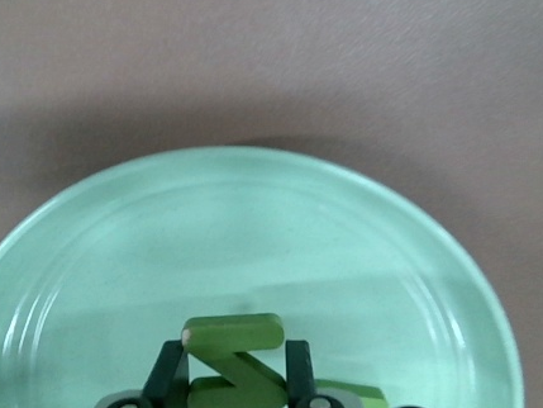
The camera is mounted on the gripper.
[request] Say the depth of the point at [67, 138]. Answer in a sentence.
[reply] The point at [67, 138] has a depth from the camera of 17.0 centimeters.
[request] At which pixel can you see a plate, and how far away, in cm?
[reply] [238, 224], 17.3 centimeters
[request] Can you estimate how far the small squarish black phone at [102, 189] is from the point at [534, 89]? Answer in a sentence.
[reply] This photo doesn't show any small squarish black phone.
